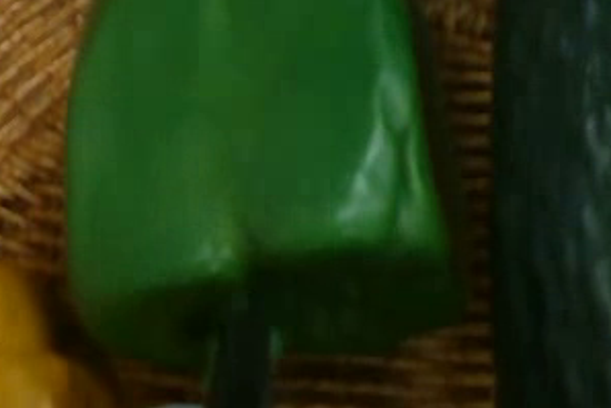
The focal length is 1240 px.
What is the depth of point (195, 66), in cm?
20.1
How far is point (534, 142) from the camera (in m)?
0.178
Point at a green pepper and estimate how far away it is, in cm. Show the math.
Location: (259, 165)
Endpoints: (69, 148), (434, 110)
Span in pixels = √((434 − 69)² + (148 − 110)²) = 367 px
True span ≈ 5.9 cm
Depth = focal length × true span ÷ span in pixels = 1240 × 5.9 ÷ 367 = 19.9 cm
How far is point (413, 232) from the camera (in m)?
0.192
